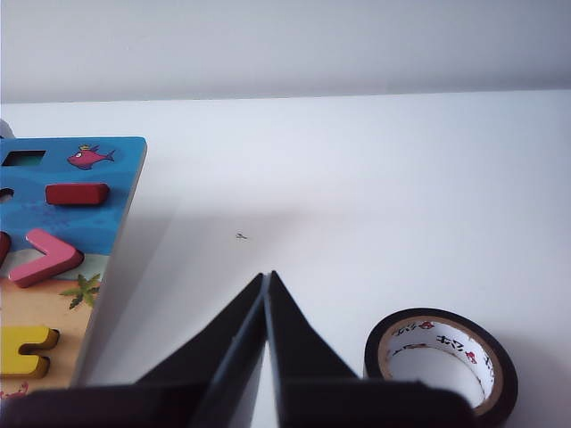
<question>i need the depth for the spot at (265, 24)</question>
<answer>51 cm.</answer>
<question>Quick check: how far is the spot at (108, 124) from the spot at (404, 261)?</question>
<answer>38 cm.</answer>
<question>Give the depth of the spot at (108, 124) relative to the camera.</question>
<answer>48 cm.</answer>
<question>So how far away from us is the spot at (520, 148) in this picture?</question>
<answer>40 cm.</answer>
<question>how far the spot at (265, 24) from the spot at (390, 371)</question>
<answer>45 cm.</answer>
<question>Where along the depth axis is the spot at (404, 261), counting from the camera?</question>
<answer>27 cm.</answer>
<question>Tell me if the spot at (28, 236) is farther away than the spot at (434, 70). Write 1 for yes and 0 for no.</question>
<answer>0</answer>
